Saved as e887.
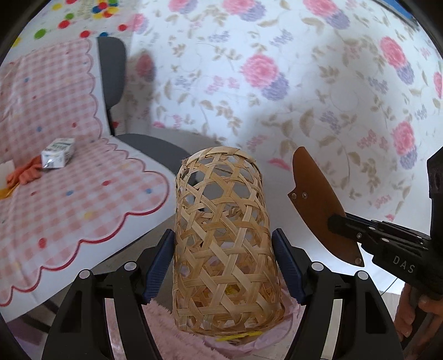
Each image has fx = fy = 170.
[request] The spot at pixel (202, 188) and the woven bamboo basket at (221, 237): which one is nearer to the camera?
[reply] That's the woven bamboo basket at (221, 237).
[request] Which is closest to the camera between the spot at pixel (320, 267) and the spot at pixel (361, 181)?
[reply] The closer one is the spot at pixel (320, 267).
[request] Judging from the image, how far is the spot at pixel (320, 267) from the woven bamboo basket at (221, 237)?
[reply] Approximately 0.057 metres.
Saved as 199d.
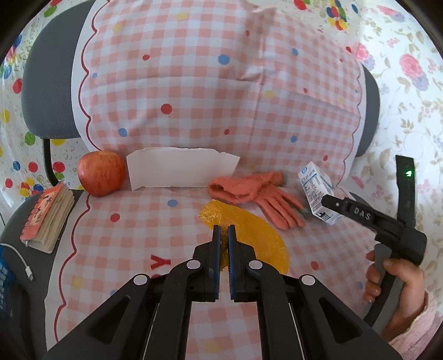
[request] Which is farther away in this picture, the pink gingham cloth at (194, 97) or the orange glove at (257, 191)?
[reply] The orange glove is further away.
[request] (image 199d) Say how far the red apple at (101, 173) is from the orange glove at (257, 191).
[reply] That's roughly 0.233 metres.
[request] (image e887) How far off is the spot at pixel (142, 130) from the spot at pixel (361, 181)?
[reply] Close to 0.896 metres.
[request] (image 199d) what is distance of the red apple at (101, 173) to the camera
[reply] Close to 0.195 metres.
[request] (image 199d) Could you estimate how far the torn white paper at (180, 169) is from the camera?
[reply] Somewhere near 0.247 metres.
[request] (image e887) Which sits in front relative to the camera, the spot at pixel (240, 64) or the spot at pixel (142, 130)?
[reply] the spot at pixel (240, 64)
